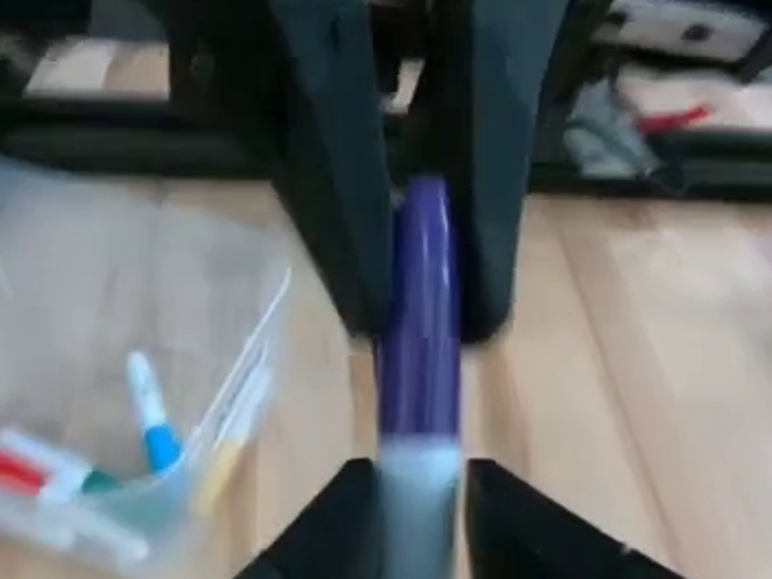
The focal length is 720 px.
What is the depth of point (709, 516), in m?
0.330
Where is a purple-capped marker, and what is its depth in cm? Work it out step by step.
Position in the image: (419, 352)
Edges: (381, 476), (459, 477)
Span in pixels = √((459 − 381)² + (477 − 476)²) = 78 px
Real span ≈ 1.1 cm
Distance = focal length × real span ÷ span in pixels = 720 × 1.1 ÷ 78 = 10.2 cm
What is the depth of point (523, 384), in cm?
37.5
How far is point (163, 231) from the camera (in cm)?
43.0
